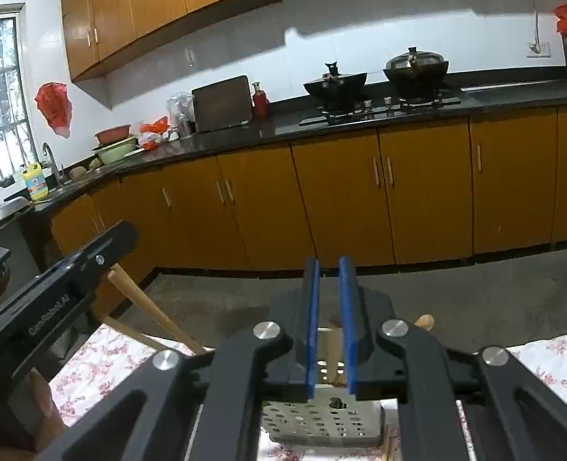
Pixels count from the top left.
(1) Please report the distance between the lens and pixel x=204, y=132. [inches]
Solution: 80.9 in, roughly.
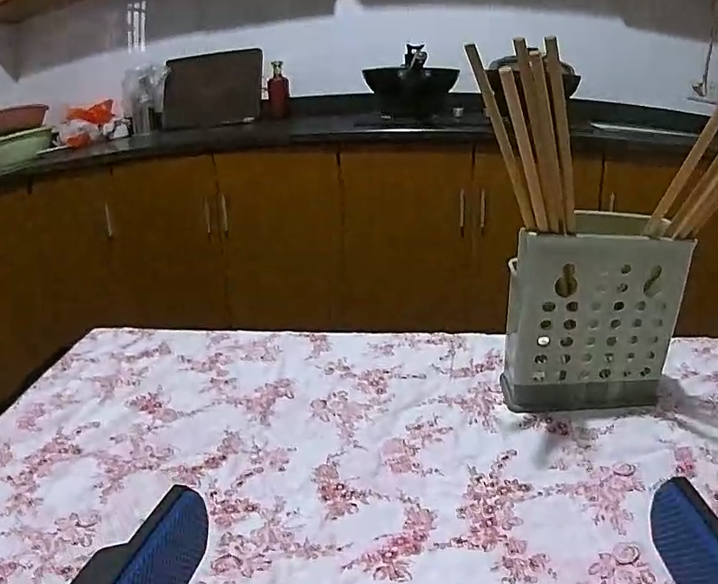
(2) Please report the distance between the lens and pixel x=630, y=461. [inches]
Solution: 12.8 in, roughly.
